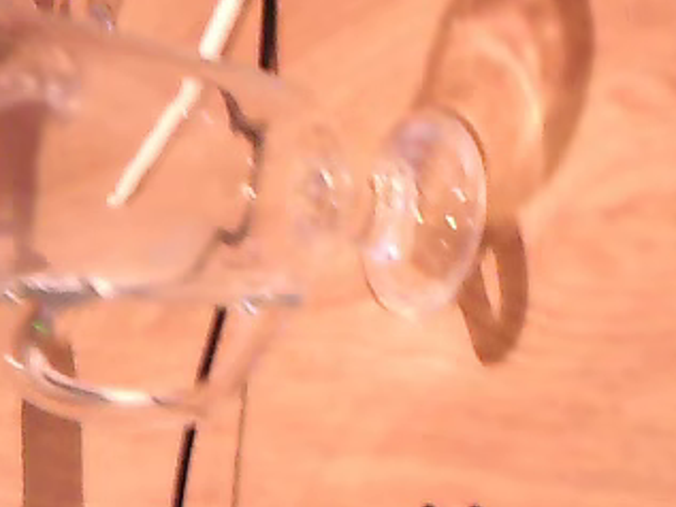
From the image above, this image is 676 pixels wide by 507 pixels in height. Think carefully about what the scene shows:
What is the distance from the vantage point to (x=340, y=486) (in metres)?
0.28

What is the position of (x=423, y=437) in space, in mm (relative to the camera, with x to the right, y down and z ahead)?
(22, 48, 247)

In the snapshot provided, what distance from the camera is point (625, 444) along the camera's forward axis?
18.7 centimetres

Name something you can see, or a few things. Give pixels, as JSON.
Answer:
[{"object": "pen", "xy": [188, 86]}]

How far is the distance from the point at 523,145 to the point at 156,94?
0.08m

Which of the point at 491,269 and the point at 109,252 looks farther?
the point at 491,269

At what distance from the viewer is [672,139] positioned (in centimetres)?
18.4

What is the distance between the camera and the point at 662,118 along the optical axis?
188mm

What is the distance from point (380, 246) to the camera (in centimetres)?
27.3

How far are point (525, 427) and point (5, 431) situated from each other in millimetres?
499

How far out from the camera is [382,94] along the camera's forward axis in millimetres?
280

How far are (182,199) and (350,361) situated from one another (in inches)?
3.95

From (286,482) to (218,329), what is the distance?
0.245 feet

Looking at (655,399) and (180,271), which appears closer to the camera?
(655,399)

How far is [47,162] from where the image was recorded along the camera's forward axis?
0.592ft

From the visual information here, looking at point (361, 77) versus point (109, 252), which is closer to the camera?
point (109, 252)

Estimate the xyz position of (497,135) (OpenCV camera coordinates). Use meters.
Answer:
(0.038, -0.028, 0.232)

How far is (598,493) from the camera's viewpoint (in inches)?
7.54
